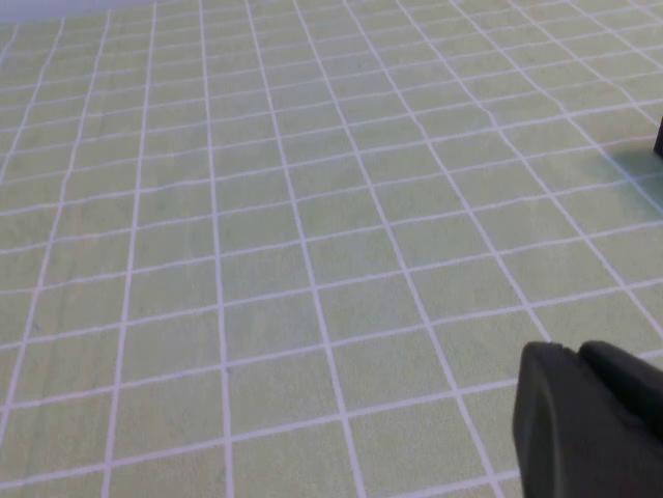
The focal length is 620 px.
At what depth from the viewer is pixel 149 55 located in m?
0.580

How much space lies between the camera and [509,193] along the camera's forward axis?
0.372m

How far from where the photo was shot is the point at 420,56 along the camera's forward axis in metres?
0.535

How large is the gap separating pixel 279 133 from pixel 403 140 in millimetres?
90

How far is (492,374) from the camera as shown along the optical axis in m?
0.272

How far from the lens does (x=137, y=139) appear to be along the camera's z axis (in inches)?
18.06

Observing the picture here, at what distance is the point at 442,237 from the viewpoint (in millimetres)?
346

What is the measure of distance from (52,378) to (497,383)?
200mm

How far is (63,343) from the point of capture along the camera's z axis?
1.006ft

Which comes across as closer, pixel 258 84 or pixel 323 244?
pixel 323 244

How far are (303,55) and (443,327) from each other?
34.5 centimetres

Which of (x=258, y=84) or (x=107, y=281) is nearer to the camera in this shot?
(x=107, y=281)

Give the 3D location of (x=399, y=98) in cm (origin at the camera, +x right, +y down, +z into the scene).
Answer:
(5.4, -12.2, 47.9)

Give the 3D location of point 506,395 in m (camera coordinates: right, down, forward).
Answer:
(0.074, 0.057, 0.263)

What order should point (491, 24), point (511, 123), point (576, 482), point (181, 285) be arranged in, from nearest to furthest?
point (576, 482)
point (181, 285)
point (511, 123)
point (491, 24)

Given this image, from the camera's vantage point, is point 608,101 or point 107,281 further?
point 608,101

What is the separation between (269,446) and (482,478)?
0.083m

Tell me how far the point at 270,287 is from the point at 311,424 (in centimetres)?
8.8

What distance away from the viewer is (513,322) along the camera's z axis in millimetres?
294

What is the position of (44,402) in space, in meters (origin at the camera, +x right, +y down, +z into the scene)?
(-0.126, 0.064, 0.280)

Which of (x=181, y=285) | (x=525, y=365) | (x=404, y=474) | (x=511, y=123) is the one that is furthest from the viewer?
(x=511, y=123)

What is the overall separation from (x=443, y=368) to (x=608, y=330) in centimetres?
7.8

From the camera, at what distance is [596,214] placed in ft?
1.148
